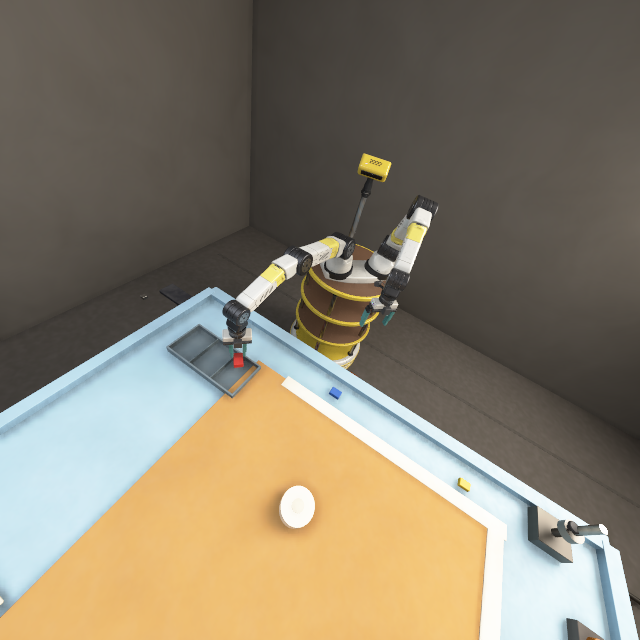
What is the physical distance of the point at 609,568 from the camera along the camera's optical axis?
93.1cm

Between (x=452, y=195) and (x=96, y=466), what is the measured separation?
2.594 metres

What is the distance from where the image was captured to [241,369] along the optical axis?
1.166 meters

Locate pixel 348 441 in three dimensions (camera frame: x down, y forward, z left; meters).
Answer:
(0.493, 1.053, -0.116)

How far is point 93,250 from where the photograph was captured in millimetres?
1951

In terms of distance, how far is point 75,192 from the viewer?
1684 millimetres

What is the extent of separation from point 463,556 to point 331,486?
0.493 metres

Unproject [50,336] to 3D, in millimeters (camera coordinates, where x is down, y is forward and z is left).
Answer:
(118, 1849, 1922)

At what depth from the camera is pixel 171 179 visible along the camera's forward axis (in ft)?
7.147

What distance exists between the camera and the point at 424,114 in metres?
1.862

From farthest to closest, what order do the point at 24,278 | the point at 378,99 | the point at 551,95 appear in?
the point at 378,99 > the point at 24,278 > the point at 551,95

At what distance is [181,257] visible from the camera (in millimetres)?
2687

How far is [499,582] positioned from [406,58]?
2.771 metres

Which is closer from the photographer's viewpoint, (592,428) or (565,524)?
(565,524)

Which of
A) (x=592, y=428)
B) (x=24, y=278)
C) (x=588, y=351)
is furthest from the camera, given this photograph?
(x=592, y=428)

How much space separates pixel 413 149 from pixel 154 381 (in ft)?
7.585

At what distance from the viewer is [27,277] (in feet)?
5.574

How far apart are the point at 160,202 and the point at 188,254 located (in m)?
0.622

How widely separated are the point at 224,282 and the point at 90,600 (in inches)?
88.16

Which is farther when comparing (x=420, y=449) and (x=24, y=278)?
(x=24, y=278)

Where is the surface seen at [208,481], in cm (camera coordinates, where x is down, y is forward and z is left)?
(54.0, 86.7, 37.3)

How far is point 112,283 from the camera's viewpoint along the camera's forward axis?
220.8 centimetres

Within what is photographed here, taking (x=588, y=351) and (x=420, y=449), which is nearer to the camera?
(x=420, y=449)
